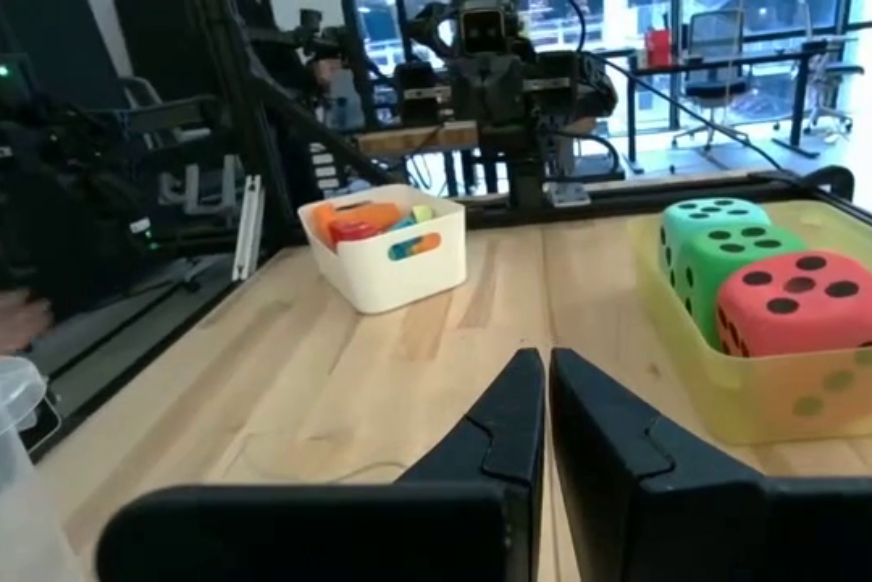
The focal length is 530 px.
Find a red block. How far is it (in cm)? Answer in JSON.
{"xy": [806, 304], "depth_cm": 28.8}
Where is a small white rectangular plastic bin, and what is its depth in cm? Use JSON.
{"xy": [380, 283], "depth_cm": 51.3}
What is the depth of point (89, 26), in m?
2.389
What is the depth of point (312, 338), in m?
0.497
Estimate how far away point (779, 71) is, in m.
4.120
